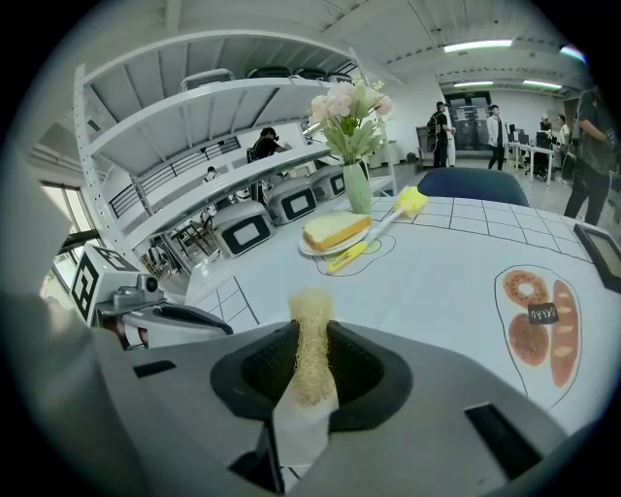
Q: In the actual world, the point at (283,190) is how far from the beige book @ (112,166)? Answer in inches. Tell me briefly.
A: This photo doesn't show any beige book.
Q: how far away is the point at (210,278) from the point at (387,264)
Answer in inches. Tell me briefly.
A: Estimated: 30.5 inches.
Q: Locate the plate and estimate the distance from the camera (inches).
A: (329,251), 9.5 inches
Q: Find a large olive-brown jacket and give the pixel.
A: I can't spot any large olive-brown jacket.
